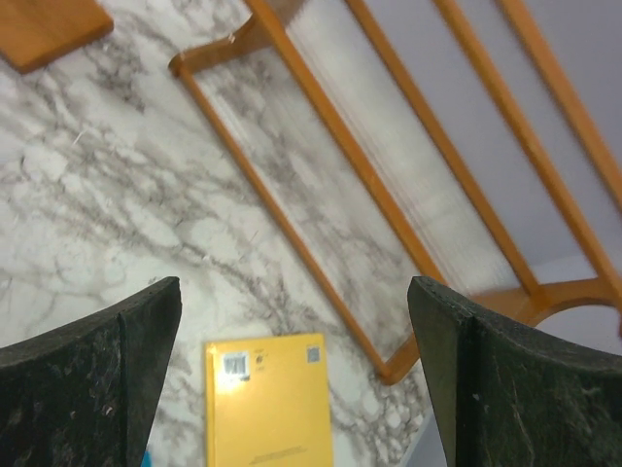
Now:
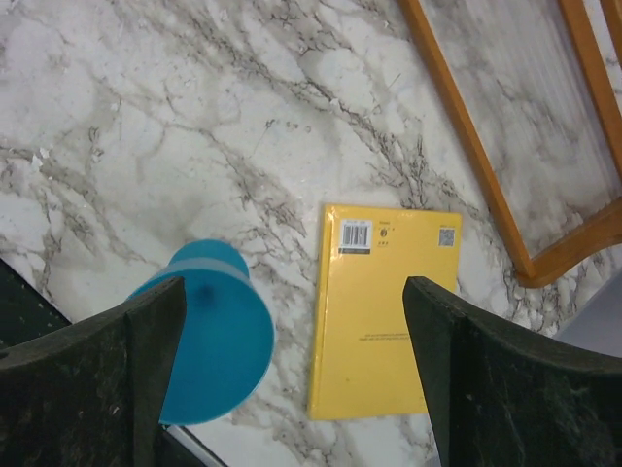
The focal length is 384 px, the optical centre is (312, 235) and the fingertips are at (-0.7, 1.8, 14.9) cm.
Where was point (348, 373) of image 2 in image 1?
out of view
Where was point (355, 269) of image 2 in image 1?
[238, 396]
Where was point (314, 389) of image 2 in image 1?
out of view
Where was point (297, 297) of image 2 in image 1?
[188, 433]
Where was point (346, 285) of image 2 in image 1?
[231, 413]
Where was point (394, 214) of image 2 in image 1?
[266, 342]
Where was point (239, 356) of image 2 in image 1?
out of view
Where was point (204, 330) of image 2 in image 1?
out of view
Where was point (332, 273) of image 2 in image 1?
[218, 404]
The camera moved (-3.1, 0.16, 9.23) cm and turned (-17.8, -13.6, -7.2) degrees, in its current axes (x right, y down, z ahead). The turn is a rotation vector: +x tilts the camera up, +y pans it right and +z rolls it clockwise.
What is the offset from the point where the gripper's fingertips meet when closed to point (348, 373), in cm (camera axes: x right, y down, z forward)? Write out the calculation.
Match in image 1: out of view, so can't triangulate
Depth ≈ 38.5 cm
Right of the camera = (x - centre x) · depth / focal length = (348 - 312) · 38.5 / 384 = 3.6 cm
Down from the camera = (y - centre y) · depth / focal length = (373 - 235) · 38.5 / 384 = 13.8 cm
Offset = (right, down, depth) - fingertips = (3.6, 13.8, 38.5) - (-0.7, 1.8, 14.9) = (4.3, 12.0, 23.6) cm
Would the fingertips close on that exact spot? no
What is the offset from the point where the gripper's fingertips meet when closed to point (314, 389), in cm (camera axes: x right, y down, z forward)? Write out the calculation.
Match in image 1: out of view, so can't triangulate
Depth ≈ 37.9 cm
Right of the camera = (x - centre x) · depth / focal length = (314 - 312) · 37.9 / 384 = 0.2 cm
Down from the camera = (y - centre y) · depth / focal length = (389 - 235) · 37.9 / 384 = 15.2 cm
Offset = (right, down, depth) - fingertips = (0.2, 15.2, 37.9) - (-0.7, 1.8, 14.9) = (0.9, 13.4, 23.0) cm
Would the fingertips close on that exact spot? no
